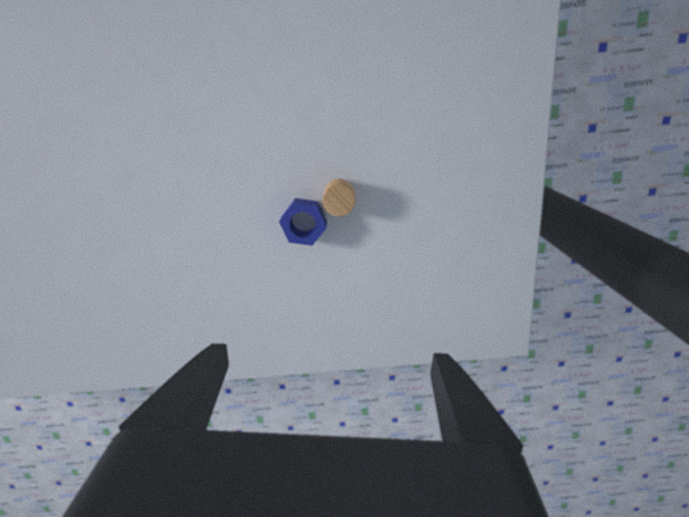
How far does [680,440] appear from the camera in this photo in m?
1.641

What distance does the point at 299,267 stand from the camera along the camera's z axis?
0.404 metres

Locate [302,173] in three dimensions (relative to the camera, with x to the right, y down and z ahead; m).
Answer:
(-0.038, -0.078, 0.368)

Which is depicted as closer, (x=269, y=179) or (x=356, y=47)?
(x=356, y=47)

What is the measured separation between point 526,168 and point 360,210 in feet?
0.517

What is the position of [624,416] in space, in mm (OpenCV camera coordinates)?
(1121, 635, 1592)

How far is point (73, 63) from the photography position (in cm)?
33.3

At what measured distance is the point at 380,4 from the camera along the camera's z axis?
0.316 m

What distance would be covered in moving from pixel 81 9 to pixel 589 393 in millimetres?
1841

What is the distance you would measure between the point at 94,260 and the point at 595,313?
1.537 meters

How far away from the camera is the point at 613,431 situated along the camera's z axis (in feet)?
5.321

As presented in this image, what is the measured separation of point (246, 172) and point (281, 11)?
0.440ft

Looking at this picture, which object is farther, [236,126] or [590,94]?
[590,94]

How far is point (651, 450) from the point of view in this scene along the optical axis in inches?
65.44

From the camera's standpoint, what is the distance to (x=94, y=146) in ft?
1.175

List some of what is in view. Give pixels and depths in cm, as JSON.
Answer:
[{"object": "cylinder", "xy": [339, 197], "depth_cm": 35.1}, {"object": "nut", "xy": [298, 233], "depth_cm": 37.8}]

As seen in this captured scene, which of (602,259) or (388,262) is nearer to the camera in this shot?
(388,262)

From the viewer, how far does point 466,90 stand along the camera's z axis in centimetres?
34.0
